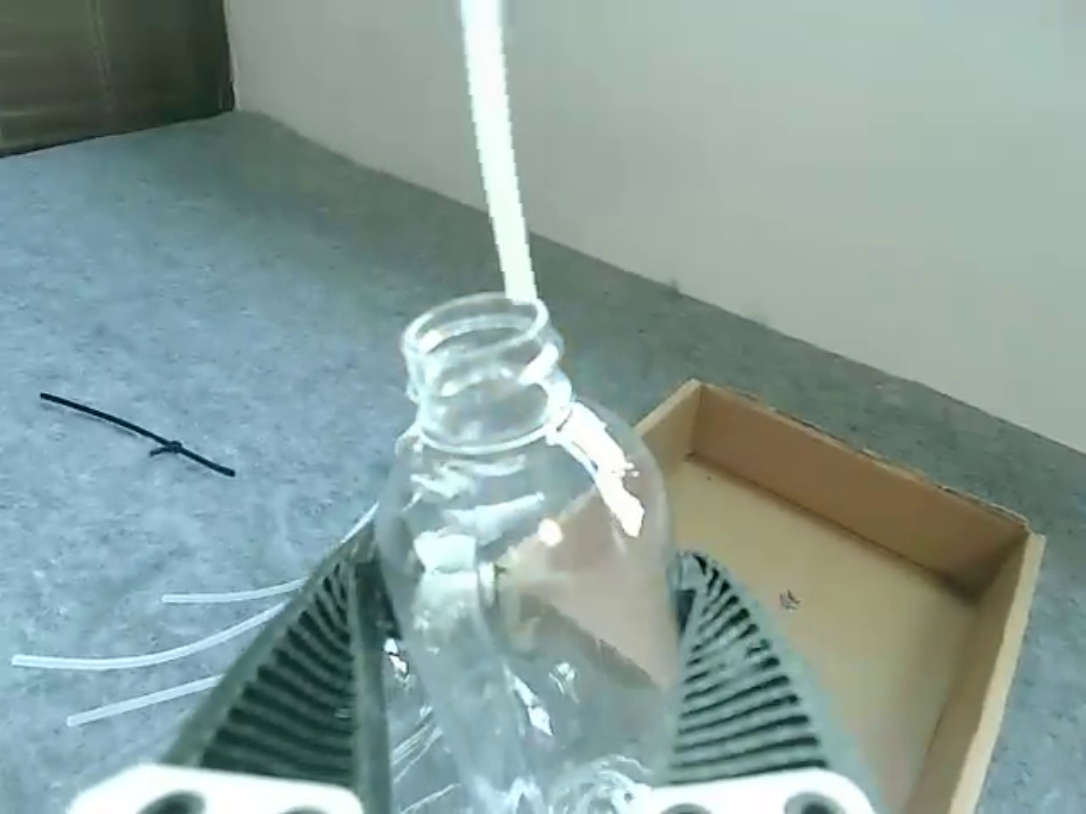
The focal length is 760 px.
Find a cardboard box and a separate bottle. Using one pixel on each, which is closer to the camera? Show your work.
Cardboard box: pixel (906, 577), depth: about 32.0 cm
Separate bottle: pixel (526, 521), depth: about 10.1 cm
Depths: 10.1 < 32.0
Closer to the camera: separate bottle
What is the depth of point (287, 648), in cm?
9.4
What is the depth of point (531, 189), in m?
0.552
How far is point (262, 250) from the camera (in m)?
0.492
